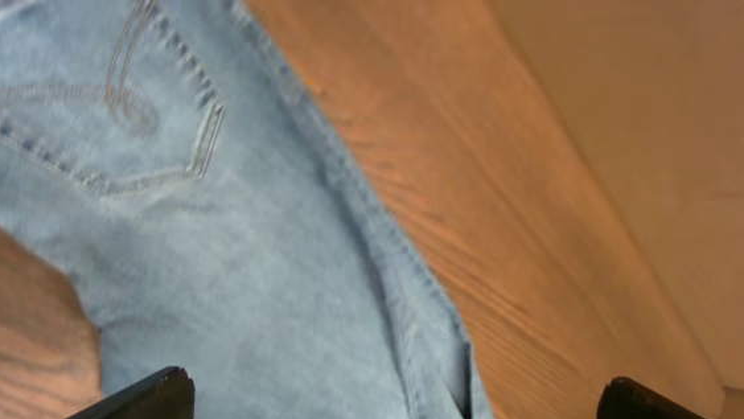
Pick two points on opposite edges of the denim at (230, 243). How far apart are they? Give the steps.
Real size ≈ 23.9 cm
Edge pixels: (101, 333), (352, 160)
Size in pixels = √((352 - 101)² + (333 - 160)²) = 305 px
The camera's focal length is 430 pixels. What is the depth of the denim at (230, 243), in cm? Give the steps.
Distance = focal length × real size / size in pixels = 430 × 23.9 / 305 = 33.7 cm
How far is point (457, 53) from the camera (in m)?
0.483
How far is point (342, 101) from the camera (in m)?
0.399
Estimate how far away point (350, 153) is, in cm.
40.4
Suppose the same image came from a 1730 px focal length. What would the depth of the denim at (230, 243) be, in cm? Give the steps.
Distance = focal length × real size / size in pixels = 1730 × 23.9 / 305 = 135.6 cm
